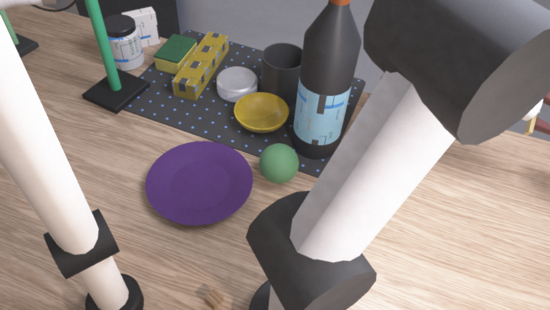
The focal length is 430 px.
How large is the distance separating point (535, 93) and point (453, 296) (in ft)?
1.41

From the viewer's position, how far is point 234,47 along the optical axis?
1.02 metres

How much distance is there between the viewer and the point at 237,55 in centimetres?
100.5

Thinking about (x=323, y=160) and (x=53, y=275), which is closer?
(x=53, y=275)

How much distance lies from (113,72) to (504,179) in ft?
2.54

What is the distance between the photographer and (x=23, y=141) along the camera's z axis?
287 millimetres

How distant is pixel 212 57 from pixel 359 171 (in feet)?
2.15

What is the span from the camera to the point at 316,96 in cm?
69.1

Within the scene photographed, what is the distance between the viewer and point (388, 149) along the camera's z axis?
32.9cm

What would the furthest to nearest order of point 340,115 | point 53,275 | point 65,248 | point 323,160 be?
point 323,160
point 340,115
point 53,275
point 65,248

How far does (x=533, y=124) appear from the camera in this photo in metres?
0.64

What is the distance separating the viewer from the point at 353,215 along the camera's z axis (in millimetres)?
367

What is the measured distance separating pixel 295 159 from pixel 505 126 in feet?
1.41

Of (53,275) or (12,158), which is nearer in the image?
(12,158)

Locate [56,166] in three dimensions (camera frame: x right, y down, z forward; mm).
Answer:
(-168, 9, 330)

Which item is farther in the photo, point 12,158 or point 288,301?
point 288,301

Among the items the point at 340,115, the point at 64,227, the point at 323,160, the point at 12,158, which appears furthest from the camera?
the point at 323,160

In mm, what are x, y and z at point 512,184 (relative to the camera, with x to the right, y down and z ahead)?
(436, 54, 790)

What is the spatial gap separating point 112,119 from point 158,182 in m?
0.20

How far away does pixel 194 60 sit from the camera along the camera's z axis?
0.92m

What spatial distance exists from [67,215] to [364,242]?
0.27m

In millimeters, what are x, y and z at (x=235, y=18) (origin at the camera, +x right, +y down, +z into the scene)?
(-219, -751, 2372)

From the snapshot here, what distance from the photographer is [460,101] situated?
267mm
